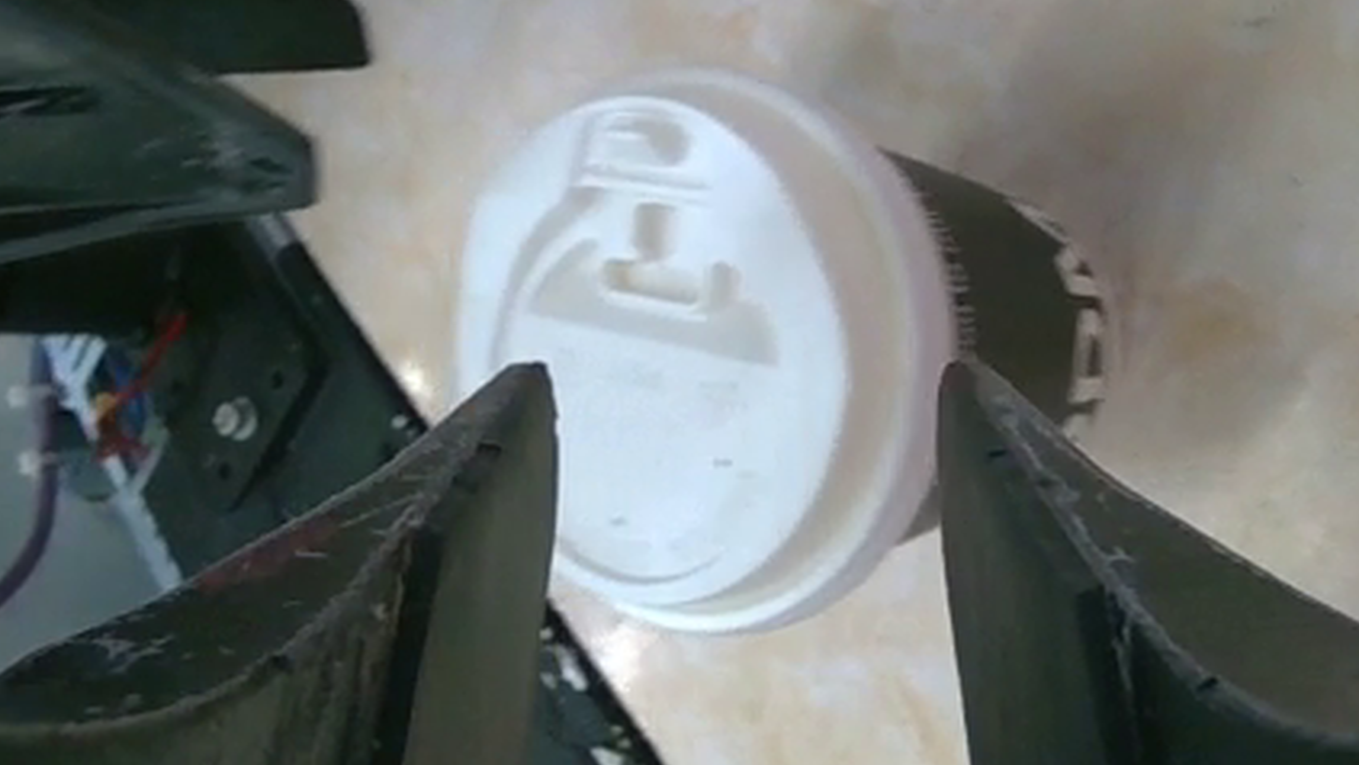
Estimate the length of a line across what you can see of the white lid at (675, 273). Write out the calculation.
True span ≈ 8.4 cm
Edge pixels: (582, 103), (847, 589)
Span in the image = √((847 - 582)² + (589 - 103)²) = 554 px
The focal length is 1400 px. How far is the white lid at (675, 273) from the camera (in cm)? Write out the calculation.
Depth = focal length · true span / span in the image = 1400 · 8.4 / 554 = 21.2 cm
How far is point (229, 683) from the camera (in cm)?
6.7
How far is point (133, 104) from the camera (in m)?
0.204
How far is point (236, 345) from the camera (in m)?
0.460
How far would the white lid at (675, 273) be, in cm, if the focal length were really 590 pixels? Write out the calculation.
Depth = focal length · true span / span in the image = 590 · 8.4 / 554 = 8.9 cm
